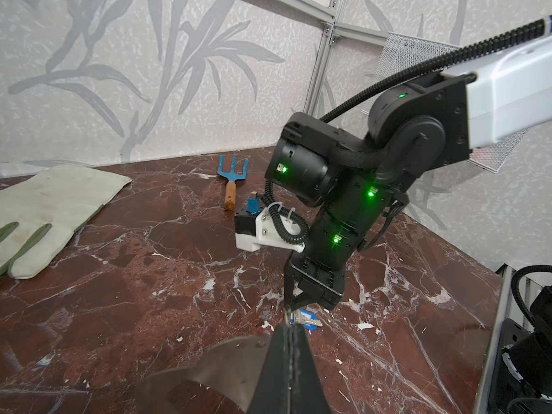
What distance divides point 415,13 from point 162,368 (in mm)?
874

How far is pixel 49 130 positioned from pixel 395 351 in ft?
2.344

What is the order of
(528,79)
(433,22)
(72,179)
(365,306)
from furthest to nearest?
(433,22) → (72,179) → (365,306) → (528,79)

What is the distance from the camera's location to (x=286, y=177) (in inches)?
8.68

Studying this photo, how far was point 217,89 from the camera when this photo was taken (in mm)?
644

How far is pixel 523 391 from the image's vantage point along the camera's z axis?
30.3cm

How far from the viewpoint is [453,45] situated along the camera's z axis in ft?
1.778

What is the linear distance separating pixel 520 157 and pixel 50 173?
3.201 feet

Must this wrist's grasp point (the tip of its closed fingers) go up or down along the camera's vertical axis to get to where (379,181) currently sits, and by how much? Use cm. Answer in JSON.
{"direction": "up", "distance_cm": 7.0}

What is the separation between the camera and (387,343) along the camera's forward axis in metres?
0.336

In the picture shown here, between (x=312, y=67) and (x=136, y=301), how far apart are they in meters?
0.822

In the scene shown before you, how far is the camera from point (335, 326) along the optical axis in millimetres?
341

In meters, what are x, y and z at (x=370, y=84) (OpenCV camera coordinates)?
(0.299, -0.363, 0.713)

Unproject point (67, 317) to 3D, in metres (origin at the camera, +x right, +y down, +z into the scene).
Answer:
(-0.241, 0.120, 0.286)

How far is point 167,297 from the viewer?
32.8 cm

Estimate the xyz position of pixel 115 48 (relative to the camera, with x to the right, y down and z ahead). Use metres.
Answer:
(-0.313, -0.294, 0.477)

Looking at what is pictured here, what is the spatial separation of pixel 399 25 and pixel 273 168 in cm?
68.7

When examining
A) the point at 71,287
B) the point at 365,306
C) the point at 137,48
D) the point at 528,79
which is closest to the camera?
the point at 528,79

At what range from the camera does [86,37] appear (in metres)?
0.444

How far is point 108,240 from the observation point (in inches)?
14.92

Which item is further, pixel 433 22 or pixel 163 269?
pixel 433 22

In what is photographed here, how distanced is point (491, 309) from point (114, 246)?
0.684m

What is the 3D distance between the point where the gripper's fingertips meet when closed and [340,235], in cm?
15.6

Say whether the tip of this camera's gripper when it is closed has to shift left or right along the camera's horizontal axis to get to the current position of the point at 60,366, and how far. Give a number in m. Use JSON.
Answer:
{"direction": "left", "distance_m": 0.225}

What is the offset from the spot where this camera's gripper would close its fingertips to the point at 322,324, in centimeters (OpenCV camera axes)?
(6.4, 11.2, 24.4)

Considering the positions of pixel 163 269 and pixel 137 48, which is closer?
pixel 163 269

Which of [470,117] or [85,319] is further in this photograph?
[85,319]
